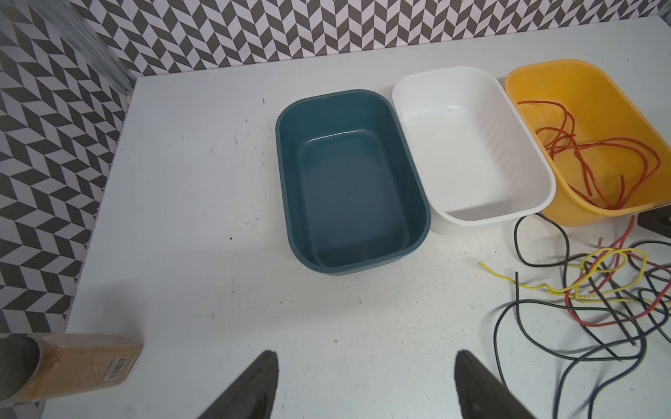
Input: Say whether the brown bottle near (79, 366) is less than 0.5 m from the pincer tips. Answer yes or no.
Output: yes
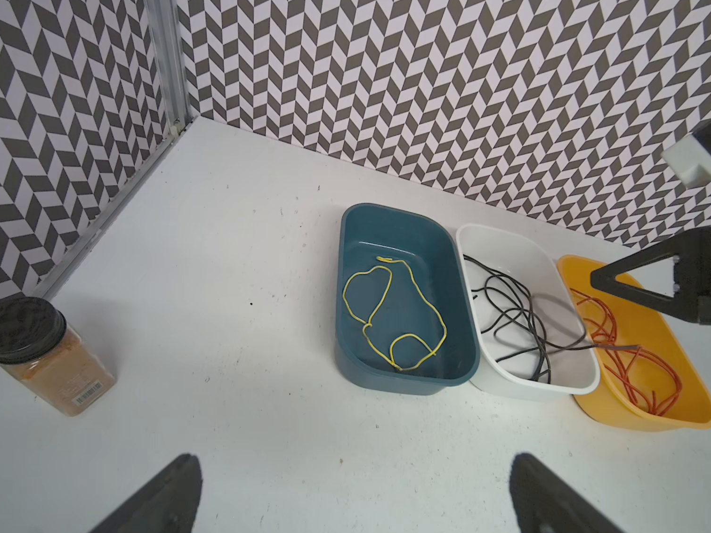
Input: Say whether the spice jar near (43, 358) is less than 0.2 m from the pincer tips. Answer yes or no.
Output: no
